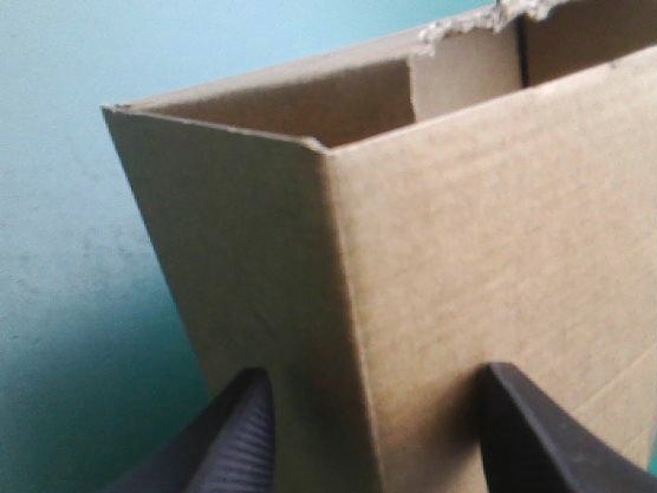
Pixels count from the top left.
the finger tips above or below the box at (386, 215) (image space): Below.
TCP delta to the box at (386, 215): 0.1 cm right, then 4.4 cm up, then 1.1 cm back.
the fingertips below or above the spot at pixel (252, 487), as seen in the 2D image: Above.
